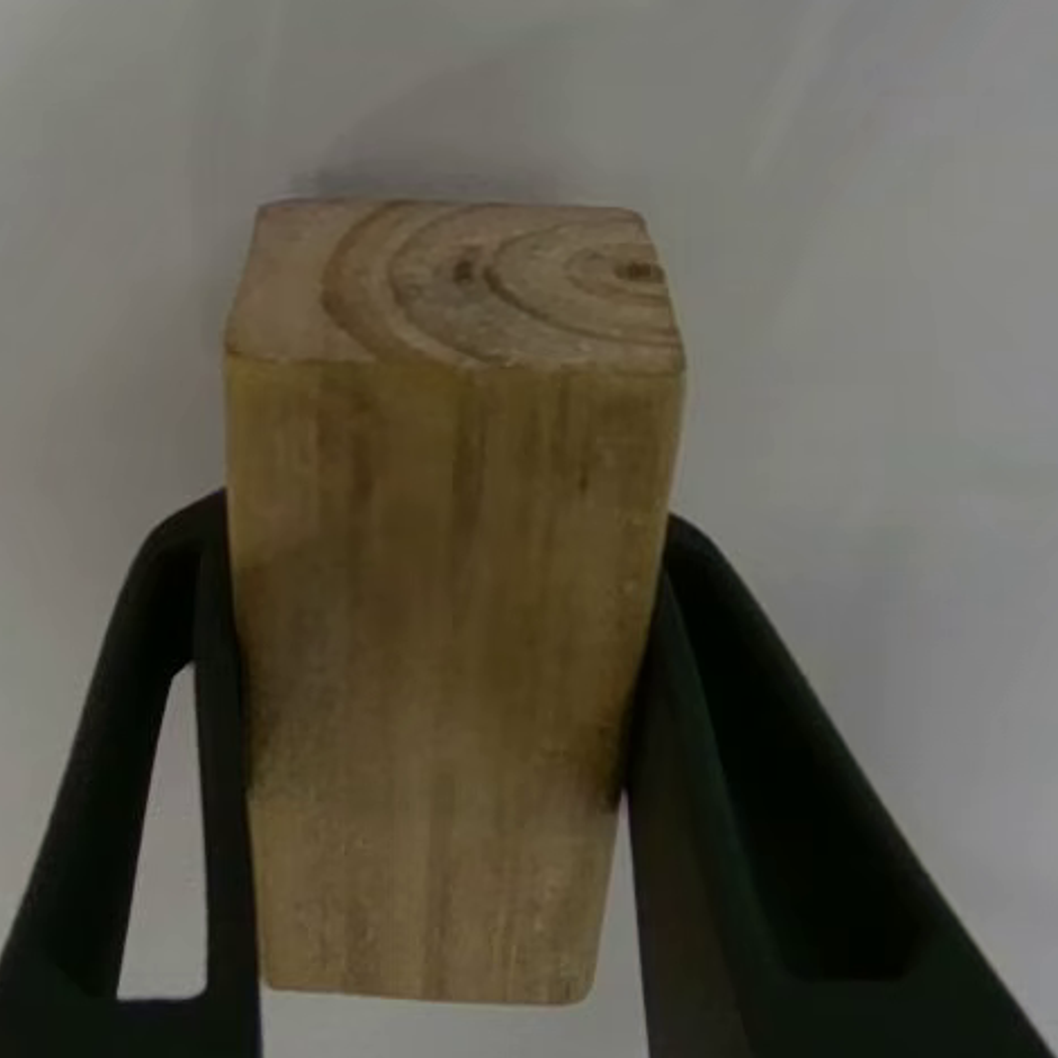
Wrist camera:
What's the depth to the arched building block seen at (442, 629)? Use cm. about 10 cm
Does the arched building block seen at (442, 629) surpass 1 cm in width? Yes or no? yes
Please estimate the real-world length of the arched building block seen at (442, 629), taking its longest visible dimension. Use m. about 0.07 m
